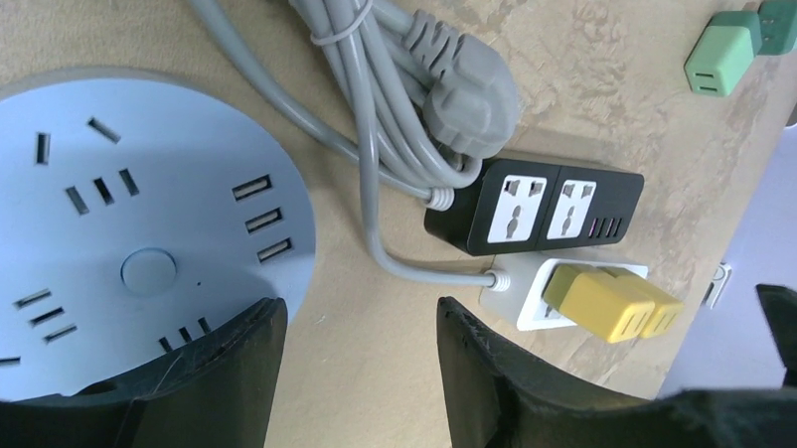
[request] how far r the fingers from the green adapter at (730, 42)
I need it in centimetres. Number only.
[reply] 33.7
